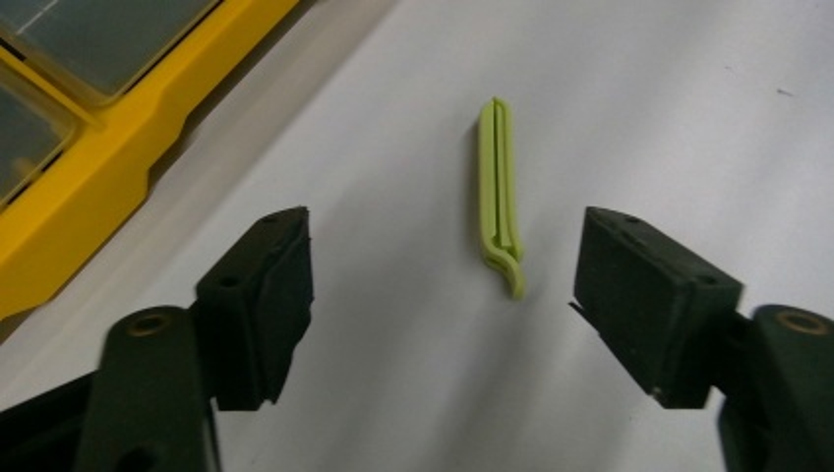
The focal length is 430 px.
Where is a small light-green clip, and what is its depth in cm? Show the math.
Position in the image: (500, 197)
Opposite edges: (488, 103), (503, 277)
Apparent size = √((503 − 488)² + (277 − 103)²) = 175 px
Physical size ≈ 5.8 cm
Distance = focal length × physical size ÷ apparent size = 430 × 5.8 ÷ 175 = 14.3 cm
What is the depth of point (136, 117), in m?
0.144
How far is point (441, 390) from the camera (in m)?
0.123
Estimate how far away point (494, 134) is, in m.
0.140
